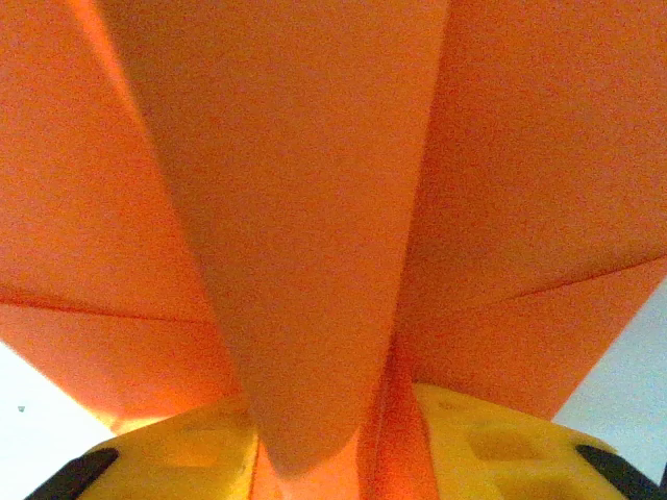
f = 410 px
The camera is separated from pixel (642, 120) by 6.4 centimetres.
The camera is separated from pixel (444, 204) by 6.9 centimetres.
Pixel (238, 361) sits 7.1 centimetres from the camera.
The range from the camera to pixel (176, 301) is 7.8 centimetres.
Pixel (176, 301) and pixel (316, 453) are 4.1 centimetres apart.
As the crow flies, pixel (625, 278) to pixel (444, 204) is 3.9 centimetres.
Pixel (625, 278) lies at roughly 7.6 centimetres from the camera.
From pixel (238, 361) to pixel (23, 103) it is 5.3 centimetres.
